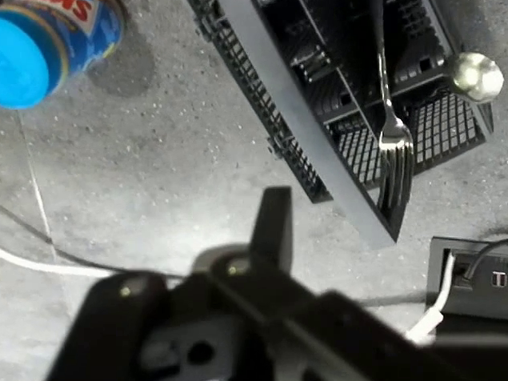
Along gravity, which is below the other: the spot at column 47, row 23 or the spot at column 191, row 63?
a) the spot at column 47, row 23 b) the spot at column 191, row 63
b
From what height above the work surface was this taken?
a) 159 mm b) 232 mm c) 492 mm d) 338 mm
c
